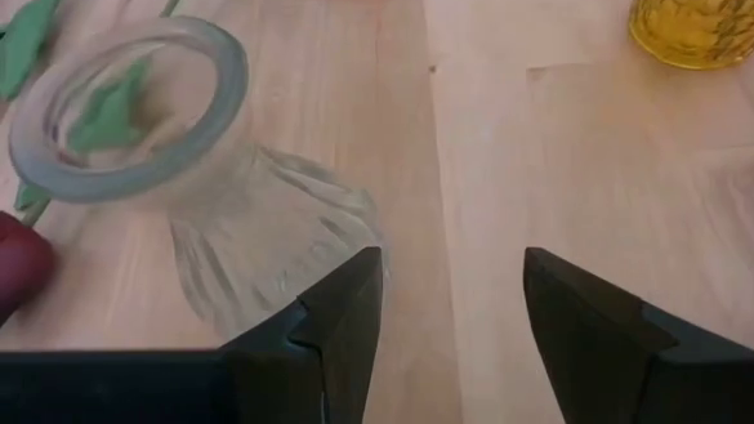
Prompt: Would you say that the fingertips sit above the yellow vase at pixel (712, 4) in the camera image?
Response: No.

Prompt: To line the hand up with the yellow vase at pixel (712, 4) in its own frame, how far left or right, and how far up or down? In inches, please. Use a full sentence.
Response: In the tool frame, pointing the fingers straight at the yellow vase at pixel (712, 4) calls for a shift of 4.4in to the right and 2.7in up.

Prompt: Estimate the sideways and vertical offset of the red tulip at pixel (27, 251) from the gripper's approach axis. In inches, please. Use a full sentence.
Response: The alignment correction needed for the red tulip at pixel (27, 251) in the end effector's frame is 6.5in to the left and 0.9in down.

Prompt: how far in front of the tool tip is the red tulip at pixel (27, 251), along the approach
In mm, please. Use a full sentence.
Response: Measured along the approach axis, the fingertips are short of the red tulip at pixel (27, 251) by 49mm.

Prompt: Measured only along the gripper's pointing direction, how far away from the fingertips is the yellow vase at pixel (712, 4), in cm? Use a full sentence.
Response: Along where the gripper points, the separation between its tips and the yellow vase at pixel (712, 4) is 8.9cm.

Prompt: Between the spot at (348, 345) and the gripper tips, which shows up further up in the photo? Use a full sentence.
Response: In the photo, the gripper tips appear further up.

